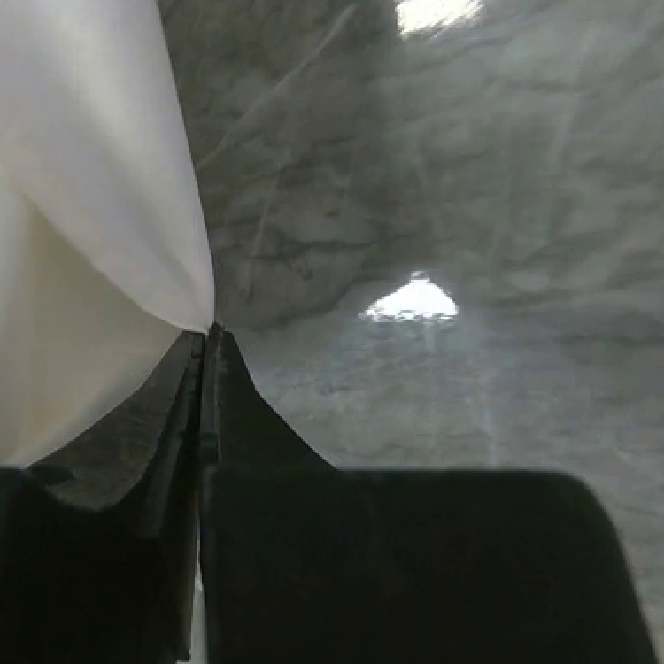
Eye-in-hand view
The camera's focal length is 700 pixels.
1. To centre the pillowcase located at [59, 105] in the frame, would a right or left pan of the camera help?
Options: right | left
left
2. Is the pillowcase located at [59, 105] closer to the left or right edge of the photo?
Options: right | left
left
